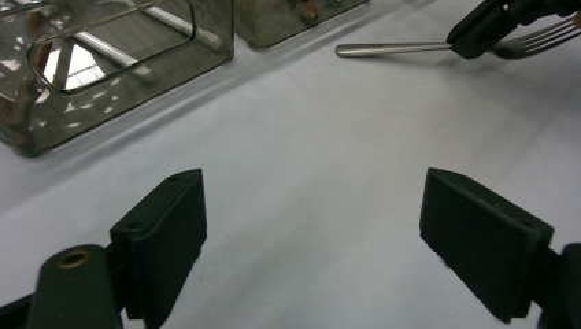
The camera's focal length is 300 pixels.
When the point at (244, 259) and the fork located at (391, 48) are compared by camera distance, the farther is the fork located at (391, 48).
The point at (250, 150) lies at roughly 189 millimeters from the camera.
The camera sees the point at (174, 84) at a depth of 201 millimeters.
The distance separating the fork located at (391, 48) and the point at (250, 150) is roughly 155 millimeters.
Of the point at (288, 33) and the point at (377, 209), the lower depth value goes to the point at (377, 209).
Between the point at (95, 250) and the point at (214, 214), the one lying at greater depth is the point at (214, 214).
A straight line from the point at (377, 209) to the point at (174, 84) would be 155 millimeters long.
